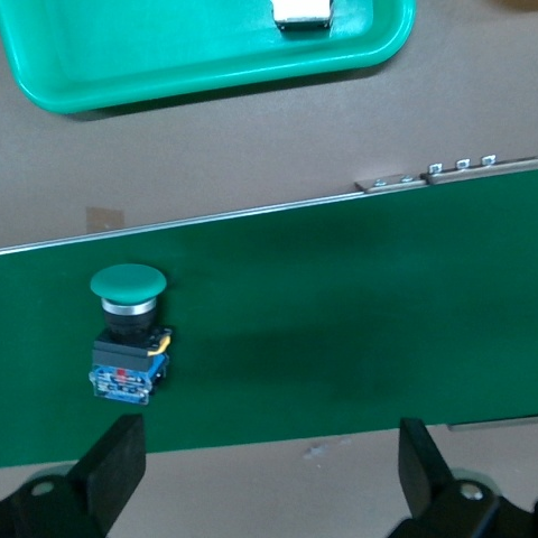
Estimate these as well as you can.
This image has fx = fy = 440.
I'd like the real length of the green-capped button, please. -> Roughly 4.2 cm.
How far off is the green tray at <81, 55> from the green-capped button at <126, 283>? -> Roughly 16.6 cm in a straight line.
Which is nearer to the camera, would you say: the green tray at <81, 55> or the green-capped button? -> The green-capped button is closest.
